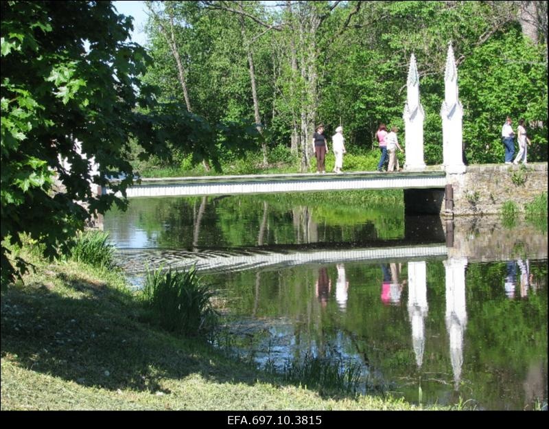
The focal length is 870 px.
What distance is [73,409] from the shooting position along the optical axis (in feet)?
23.7

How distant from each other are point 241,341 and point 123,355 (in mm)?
3517

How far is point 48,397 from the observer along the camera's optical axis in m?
7.52

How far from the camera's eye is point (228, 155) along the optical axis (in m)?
9.84

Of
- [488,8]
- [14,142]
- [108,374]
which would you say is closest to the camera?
[14,142]

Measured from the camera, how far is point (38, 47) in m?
7.48

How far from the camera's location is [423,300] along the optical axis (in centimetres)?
1598

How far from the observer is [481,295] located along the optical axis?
16281 millimetres

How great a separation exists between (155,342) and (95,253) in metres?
5.86

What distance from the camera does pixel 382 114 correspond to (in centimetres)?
4312

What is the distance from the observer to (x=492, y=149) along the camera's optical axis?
36719 mm

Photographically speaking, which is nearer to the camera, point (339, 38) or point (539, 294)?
point (539, 294)

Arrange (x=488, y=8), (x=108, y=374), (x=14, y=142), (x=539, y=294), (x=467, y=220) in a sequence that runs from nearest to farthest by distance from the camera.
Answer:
(x=14, y=142), (x=108, y=374), (x=539, y=294), (x=467, y=220), (x=488, y=8)

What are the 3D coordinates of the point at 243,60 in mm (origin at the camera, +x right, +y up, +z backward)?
(-1786, 8991, -51156)

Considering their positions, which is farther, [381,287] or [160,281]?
[381,287]

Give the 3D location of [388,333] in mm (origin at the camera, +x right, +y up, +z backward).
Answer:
(1748, -1827, -13383)

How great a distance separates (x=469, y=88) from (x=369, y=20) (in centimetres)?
882

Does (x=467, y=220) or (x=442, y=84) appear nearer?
(x=467, y=220)

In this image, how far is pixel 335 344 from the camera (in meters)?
12.6

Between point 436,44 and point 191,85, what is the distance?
1782 centimetres

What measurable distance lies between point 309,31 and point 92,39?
103 ft

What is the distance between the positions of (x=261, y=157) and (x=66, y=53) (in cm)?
3933

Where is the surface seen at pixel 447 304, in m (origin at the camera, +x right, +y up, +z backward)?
(3.09, -1.61, -15.62)
